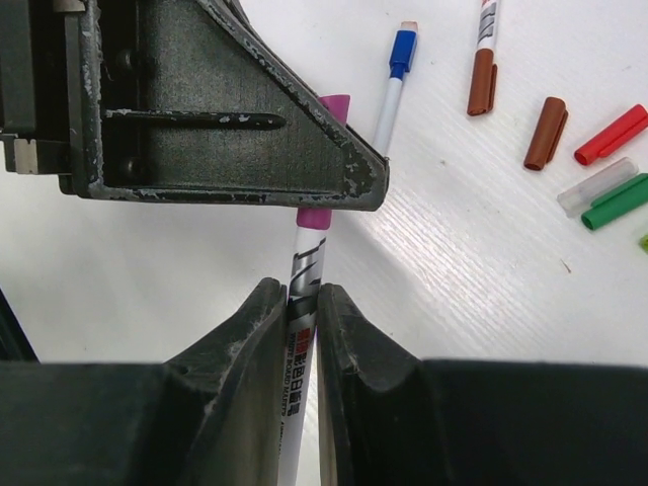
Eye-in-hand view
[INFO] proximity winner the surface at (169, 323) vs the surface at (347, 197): surface at (347, 197)
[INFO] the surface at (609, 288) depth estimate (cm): 23.3
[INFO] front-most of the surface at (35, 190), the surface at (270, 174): surface at (270, 174)
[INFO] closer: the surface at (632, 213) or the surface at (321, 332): surface at (321, 332)
